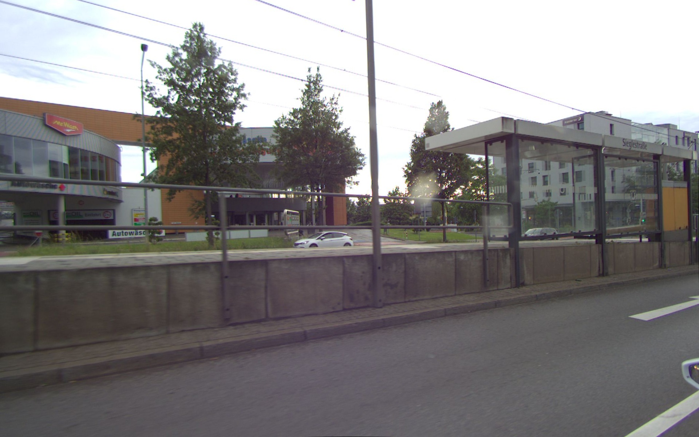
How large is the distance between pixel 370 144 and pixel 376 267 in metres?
1.87

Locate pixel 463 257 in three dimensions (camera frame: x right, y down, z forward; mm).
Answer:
(2136, 664, 6867)

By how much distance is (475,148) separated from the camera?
9.70m

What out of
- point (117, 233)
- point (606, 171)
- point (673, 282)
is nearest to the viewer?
point (673, 282)

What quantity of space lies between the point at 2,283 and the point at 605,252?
474 inches

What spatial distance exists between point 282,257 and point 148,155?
23.9 metres

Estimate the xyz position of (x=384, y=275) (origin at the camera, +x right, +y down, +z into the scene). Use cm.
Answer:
(54, 86, 593)

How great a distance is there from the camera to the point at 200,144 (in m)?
22.4

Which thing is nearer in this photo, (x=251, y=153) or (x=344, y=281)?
(x=344, y=281)

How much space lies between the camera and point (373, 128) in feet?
18.6

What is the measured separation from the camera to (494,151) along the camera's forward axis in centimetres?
1043

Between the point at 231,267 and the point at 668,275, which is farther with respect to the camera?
the point at 668,275

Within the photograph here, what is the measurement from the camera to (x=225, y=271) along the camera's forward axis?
461 centimetres

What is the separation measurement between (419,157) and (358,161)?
25.2ft

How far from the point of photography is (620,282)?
834 centimetres

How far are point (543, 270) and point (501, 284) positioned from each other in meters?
1.52

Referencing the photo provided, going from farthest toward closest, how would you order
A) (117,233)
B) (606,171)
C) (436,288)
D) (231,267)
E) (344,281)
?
(606,171) > (117,233) > (436,288) > (344,281) > (231,267)

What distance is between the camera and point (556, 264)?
844cm

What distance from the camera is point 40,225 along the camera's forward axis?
3617 millimetres

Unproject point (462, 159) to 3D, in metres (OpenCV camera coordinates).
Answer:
(10.56, -5.65, 34.31)

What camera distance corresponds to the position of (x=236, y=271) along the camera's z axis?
4667mm

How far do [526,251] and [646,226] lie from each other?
607cm
